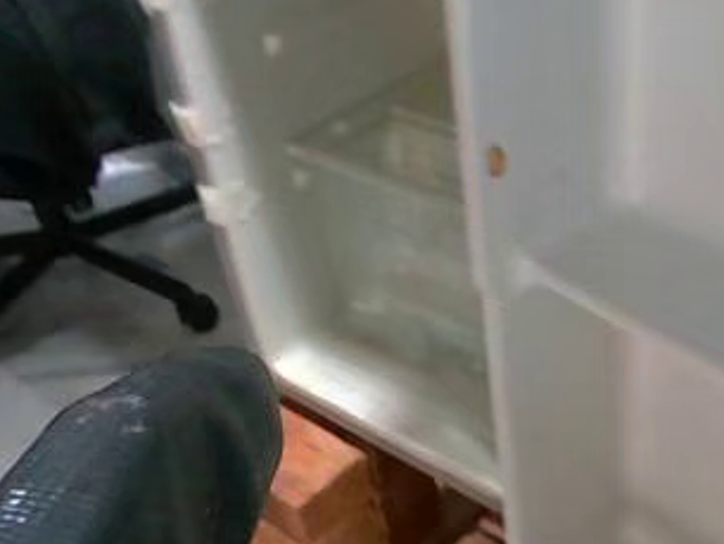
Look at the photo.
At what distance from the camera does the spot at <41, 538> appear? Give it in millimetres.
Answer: Roughly 66 mm from the viewpoint.
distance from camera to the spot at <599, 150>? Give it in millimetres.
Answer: Roughly 484 mm.
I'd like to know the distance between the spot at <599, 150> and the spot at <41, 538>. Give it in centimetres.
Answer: I get 44.8 cm.
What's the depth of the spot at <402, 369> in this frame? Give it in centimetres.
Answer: Estimated at 95.0 cm.
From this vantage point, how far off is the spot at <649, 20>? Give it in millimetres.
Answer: Roughly 442 mm from the viewpoint.
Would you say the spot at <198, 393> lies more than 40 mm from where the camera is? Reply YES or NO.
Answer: YES
